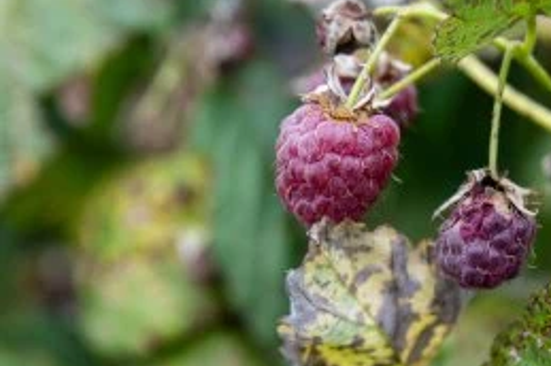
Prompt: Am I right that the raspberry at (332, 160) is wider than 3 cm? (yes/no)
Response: No

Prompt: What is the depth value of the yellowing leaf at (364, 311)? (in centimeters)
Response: 33.3 cm

